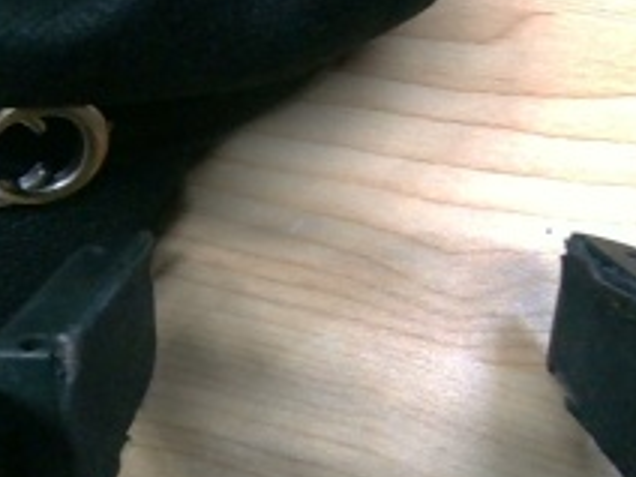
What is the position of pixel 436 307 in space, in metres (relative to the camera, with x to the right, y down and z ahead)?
(0.026, 0.015, 0.144)

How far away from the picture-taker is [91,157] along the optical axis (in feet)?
0.455

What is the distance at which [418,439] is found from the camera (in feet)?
0.454

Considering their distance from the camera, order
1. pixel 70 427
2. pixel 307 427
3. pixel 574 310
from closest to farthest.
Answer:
pixel 70 427 → pixel 574 310 → pixel 307 427

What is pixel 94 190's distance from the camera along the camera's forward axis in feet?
0.485

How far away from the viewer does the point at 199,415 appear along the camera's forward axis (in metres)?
0.141

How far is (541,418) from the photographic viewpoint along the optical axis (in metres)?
0.138

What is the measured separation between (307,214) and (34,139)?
6.2 cm

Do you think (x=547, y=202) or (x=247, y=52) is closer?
(x=247, y=52)

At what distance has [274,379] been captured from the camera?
0.465ft

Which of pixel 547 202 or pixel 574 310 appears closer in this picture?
pixel 574 310

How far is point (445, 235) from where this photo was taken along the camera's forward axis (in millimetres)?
147

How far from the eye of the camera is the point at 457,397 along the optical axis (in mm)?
140

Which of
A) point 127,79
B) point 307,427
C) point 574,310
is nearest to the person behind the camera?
point 574,310

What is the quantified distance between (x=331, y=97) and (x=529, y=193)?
0.050 meters

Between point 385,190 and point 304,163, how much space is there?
0.064 feet

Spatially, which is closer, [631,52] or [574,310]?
[574,310]

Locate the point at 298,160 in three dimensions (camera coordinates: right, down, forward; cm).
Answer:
(-0.5, -1.8, 15.2)

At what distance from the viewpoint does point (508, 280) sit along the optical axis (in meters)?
0.145

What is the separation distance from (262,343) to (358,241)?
31 mm

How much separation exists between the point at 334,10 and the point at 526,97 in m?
0.056

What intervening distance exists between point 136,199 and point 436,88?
0.074 metres

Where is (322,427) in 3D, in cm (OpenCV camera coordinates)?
(0.1, 4.1, 14.0)
